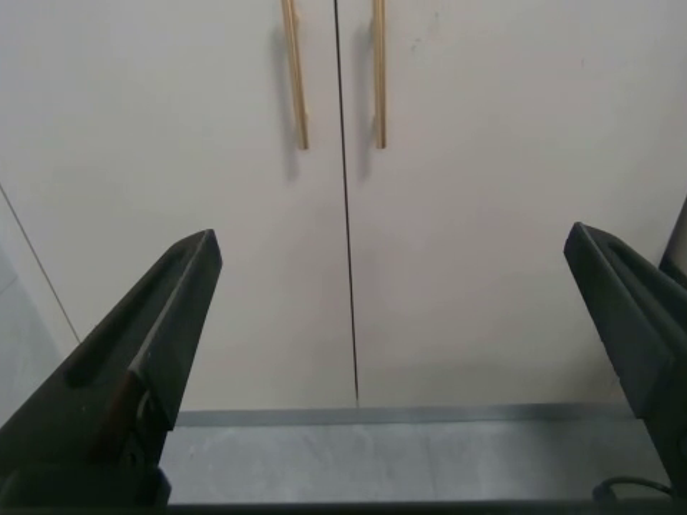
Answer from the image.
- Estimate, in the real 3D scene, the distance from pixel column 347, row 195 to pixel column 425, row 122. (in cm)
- 12.0cm
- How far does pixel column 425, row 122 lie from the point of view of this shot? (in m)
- 0.489m
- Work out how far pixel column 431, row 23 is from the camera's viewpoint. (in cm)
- 43.5cm
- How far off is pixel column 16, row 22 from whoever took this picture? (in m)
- 0.449m
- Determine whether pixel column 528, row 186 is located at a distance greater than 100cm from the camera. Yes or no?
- No
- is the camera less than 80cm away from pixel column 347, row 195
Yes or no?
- Yes
